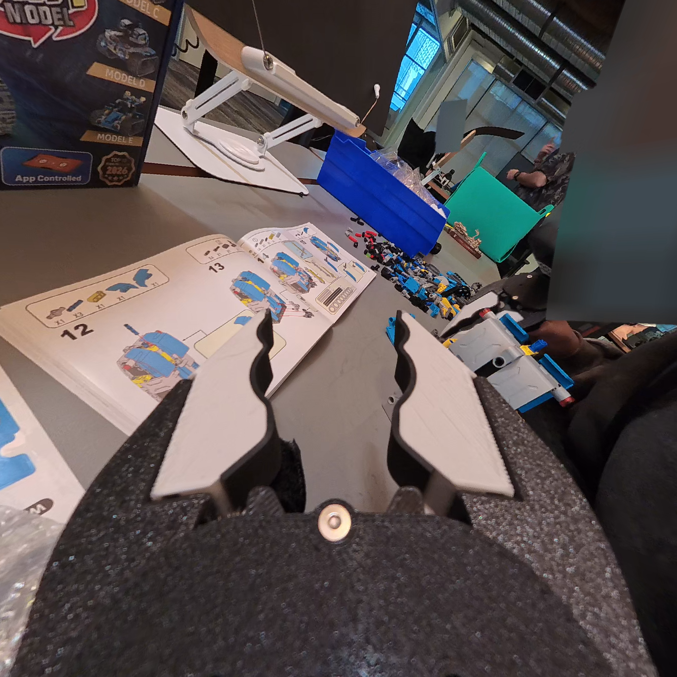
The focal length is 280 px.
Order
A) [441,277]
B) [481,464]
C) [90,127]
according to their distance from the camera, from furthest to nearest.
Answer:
[441,277]
[90,127]
[481,464]

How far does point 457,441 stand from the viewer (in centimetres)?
7.1

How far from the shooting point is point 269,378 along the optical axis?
0.353ft

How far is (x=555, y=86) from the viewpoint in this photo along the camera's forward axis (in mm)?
4607

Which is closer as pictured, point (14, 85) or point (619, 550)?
point (14, 85)

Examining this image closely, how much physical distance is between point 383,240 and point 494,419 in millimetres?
571

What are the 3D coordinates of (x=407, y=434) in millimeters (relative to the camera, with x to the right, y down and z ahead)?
(18, 25, 73)

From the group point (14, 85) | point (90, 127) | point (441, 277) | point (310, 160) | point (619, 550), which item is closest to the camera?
point (14, 85)

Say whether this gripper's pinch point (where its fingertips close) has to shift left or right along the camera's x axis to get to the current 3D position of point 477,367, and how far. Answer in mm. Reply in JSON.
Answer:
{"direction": "right", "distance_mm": 92}

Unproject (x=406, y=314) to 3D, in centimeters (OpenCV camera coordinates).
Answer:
(3.1, -1.1, 12.7)

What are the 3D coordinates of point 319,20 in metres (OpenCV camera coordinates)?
(-0.022, -0.366, 0.327)

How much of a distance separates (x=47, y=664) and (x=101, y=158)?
0.29m

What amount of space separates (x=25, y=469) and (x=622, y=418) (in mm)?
414

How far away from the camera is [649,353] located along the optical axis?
0.954 ft

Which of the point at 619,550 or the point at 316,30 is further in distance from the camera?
the point at 316,30

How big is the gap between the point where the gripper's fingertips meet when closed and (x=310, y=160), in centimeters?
70.0

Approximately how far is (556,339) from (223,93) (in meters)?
0.52

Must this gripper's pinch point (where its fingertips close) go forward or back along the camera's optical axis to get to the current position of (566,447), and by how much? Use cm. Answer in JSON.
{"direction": "forward", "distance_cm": 16.8}

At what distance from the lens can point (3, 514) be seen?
87mm

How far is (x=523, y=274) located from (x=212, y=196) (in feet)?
1.38

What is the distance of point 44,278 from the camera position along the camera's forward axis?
163 mm

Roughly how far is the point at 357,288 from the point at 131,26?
271 mm

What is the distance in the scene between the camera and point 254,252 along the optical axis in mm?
285

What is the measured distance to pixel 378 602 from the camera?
0.04m

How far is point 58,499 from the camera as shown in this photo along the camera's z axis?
110 mm

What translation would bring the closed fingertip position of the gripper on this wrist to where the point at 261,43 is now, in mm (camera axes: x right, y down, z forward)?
(-75, -275, 127)

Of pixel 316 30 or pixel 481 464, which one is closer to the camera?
pixel 481 464
